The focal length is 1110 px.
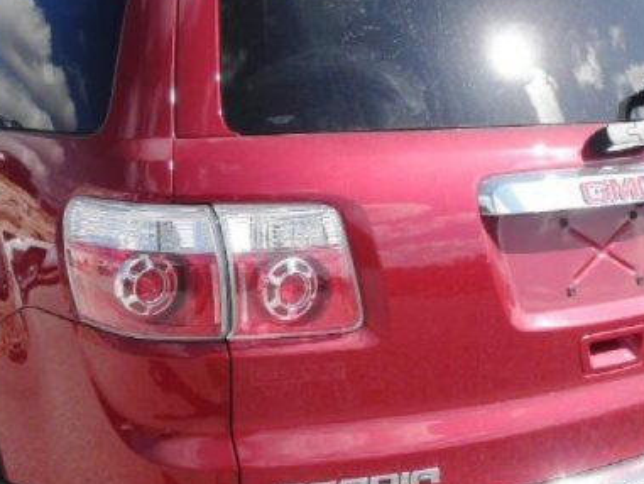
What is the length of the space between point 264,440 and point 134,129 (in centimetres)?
62

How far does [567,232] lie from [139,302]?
856 mm

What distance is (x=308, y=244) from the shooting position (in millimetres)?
1981

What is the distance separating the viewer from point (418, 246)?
6.72 feet

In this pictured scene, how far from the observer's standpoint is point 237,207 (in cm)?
196

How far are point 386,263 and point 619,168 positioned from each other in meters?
0.59

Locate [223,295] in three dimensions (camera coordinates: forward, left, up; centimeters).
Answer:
(194, 17, -9)

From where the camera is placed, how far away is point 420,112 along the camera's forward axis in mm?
2170

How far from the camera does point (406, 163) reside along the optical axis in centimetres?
207

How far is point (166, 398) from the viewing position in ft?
6.41

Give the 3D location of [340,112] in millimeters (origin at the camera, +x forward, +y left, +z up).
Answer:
(2107, -35, 244)

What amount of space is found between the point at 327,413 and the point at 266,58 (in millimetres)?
682

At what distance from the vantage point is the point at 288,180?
6.51 feet

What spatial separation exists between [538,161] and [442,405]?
52 cm

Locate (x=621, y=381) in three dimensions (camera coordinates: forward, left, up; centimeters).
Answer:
(230, -62, -29)

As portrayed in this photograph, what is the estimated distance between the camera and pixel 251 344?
1948mm

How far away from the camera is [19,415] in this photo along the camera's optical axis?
2.27m

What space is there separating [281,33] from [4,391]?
0.95 m
